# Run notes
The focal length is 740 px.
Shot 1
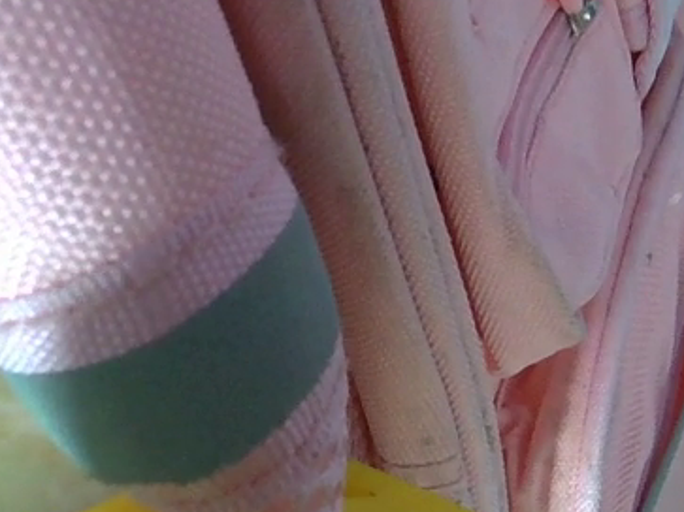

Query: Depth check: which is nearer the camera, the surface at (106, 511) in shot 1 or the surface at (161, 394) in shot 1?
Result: The surface at (161, 394) in shot 1, I think.
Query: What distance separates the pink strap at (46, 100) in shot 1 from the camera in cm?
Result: 4.8 cm, roughly.
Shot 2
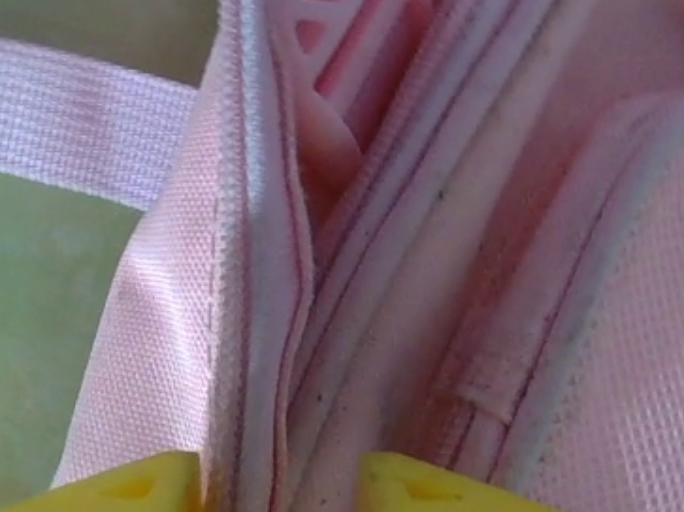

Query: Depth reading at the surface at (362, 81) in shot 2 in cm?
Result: 10.8 cm or so.
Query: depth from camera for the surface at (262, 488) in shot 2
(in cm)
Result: It's about 8.7 cm away.
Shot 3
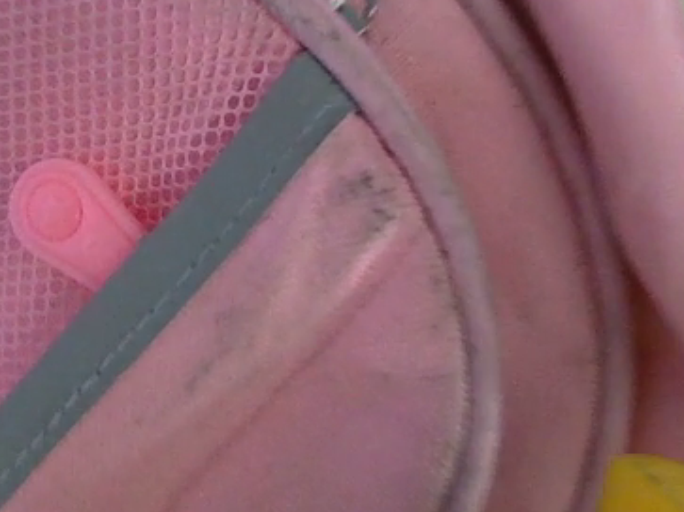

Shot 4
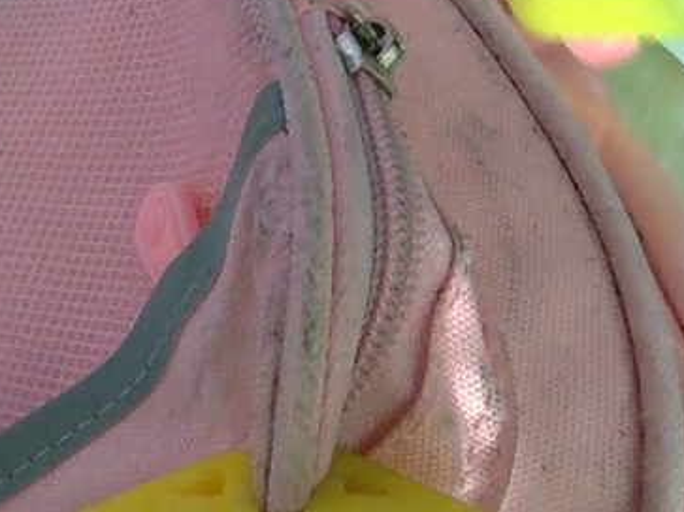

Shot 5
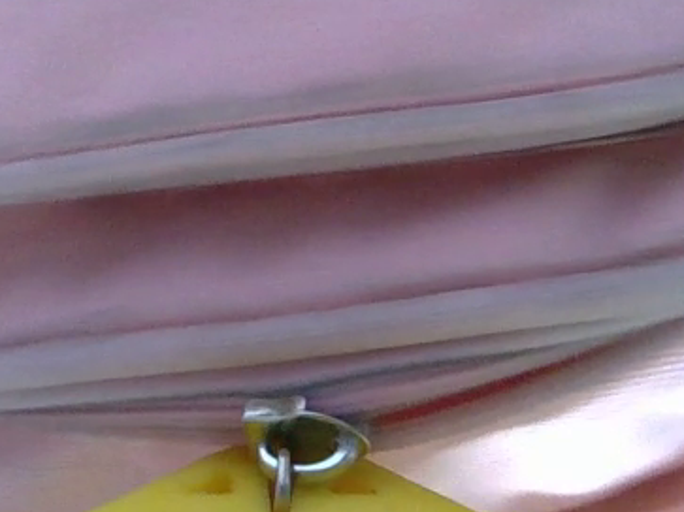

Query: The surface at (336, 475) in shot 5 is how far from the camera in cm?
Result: 8.3 cm from the camera.
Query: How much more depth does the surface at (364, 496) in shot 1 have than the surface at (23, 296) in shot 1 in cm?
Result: Just about 2.8 cm.
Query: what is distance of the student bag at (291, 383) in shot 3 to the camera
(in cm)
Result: That's 10.1 cm.
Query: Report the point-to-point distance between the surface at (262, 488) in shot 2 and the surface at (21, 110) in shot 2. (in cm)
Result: Best guess: 8.0 cm.
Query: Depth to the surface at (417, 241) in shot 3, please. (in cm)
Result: Depth: 9.7 cm.
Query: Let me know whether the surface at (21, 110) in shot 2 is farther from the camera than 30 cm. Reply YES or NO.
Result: NO
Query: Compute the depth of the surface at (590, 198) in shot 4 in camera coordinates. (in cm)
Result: That's 12.2 cm.
